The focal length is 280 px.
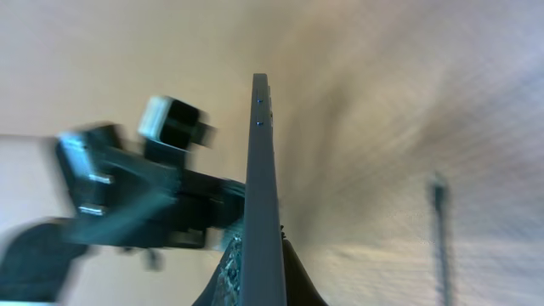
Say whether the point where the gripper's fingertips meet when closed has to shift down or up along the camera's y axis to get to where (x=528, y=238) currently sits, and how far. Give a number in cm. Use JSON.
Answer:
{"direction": "down", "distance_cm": 2.7}

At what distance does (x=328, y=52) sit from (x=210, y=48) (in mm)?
249

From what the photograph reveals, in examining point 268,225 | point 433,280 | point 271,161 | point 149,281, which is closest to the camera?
point 268,225

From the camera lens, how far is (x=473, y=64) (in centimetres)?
22.5

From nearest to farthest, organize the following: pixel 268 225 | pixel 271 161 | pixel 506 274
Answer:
pixel 268 225
pixel 271 161
pixel 506 274

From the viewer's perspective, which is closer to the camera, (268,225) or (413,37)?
(268,225)

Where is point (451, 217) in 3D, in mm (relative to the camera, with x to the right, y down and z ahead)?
(159, 57, 238)

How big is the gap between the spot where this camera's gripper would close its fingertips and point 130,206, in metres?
0.111

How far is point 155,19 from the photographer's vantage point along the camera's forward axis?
17.36 inches

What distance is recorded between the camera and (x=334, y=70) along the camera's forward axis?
370 millimetres

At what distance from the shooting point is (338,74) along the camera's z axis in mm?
362

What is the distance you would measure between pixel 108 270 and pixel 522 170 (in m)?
0.955

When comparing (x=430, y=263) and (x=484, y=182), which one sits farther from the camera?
(x=430, y=263)

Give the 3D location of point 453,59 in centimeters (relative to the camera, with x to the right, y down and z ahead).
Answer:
(16.0, -8.0, 23.8)

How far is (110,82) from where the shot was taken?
1.915ft

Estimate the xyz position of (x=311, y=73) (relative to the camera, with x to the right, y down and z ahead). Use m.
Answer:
(0.063, -0.117, 0.413)

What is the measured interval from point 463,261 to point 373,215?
0.314 ft

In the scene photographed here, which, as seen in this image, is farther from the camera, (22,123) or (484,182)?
(22,123)

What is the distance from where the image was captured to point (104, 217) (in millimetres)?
172

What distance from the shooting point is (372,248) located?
31.3 centimetres

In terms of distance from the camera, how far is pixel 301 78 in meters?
0.435

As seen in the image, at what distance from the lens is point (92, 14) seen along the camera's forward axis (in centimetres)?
41.5

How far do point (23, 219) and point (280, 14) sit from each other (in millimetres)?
654

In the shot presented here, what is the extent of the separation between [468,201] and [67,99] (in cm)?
75.2

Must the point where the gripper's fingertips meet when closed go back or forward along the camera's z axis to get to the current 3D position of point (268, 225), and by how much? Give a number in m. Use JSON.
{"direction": "back", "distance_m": 0.017}

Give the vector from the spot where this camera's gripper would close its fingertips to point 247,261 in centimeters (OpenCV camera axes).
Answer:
(-0.5, -0.8, -2.7)

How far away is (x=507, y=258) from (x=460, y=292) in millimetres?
51
